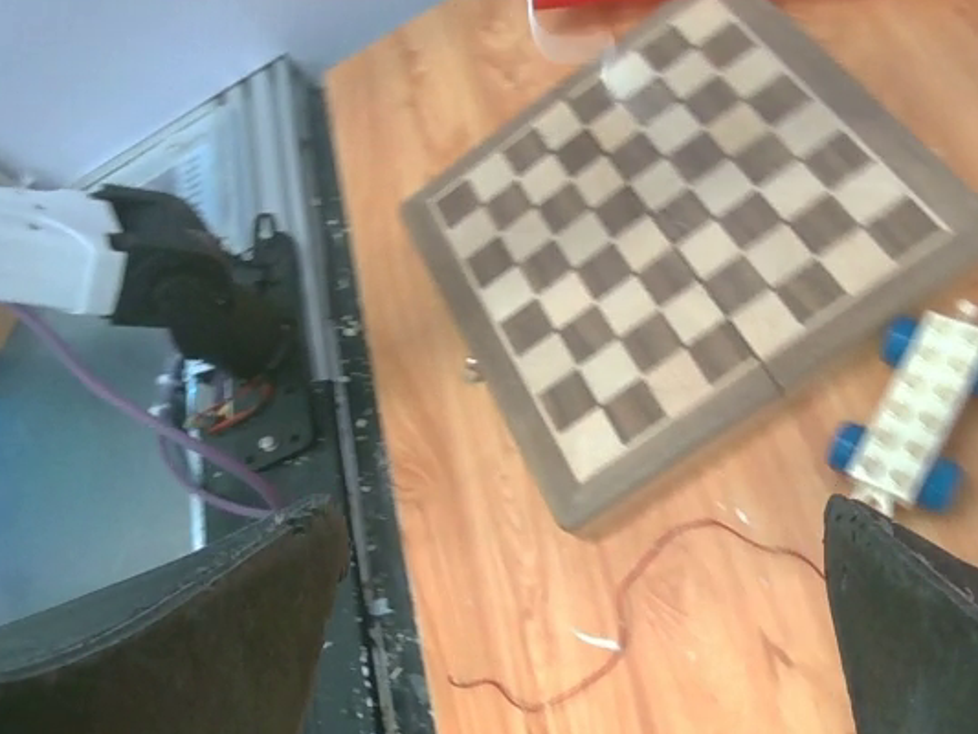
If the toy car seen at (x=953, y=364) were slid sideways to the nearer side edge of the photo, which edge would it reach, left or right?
Right
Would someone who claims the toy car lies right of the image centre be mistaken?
No
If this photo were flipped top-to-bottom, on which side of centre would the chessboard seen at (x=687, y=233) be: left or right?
Right
